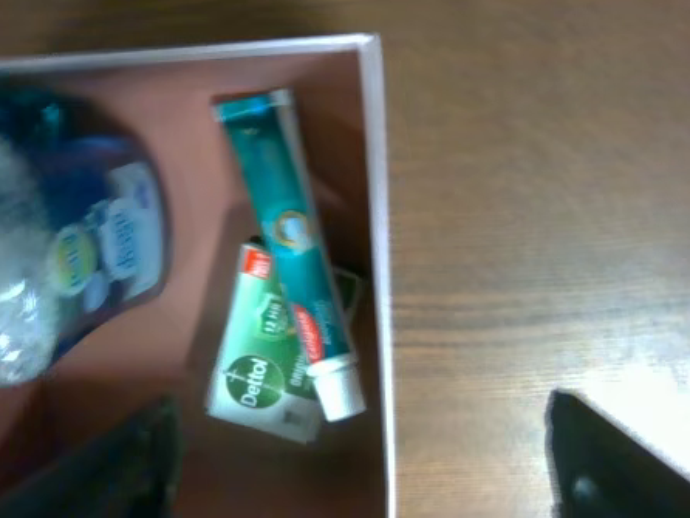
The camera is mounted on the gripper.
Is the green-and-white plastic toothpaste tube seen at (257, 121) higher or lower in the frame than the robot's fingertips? higher
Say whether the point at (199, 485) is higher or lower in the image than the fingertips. lower
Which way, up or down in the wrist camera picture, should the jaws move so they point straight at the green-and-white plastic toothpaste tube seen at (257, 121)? up
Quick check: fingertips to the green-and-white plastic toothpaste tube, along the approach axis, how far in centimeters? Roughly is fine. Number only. 15
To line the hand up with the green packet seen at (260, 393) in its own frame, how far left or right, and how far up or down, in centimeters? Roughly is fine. 4 to the left; 9 down
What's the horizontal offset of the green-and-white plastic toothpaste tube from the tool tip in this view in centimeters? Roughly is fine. 4 to the left
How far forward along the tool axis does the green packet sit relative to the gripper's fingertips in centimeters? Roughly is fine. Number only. 11
